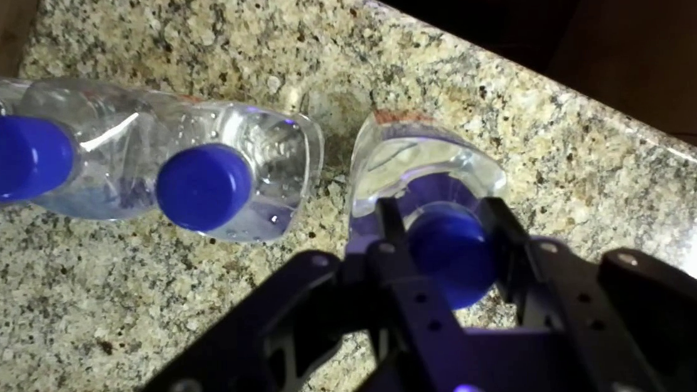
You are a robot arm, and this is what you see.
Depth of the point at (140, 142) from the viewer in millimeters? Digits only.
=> 206
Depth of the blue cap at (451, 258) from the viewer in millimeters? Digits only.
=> 150
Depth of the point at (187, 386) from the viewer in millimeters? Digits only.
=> 81
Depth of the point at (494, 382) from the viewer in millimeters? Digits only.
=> 73
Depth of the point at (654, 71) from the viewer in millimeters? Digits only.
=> 624
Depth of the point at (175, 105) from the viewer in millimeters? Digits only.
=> 218
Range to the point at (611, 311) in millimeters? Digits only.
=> 93
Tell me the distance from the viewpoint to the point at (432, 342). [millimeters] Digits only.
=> 83
